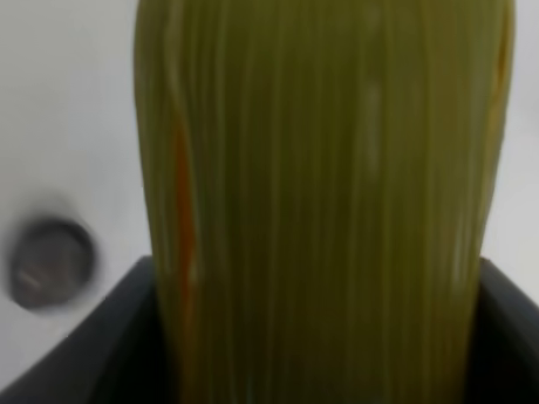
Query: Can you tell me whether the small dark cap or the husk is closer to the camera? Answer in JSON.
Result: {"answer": "husk"}
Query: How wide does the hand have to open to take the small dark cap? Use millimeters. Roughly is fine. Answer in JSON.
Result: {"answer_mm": 33}
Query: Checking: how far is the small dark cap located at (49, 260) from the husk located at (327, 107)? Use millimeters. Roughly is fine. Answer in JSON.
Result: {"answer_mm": 217}
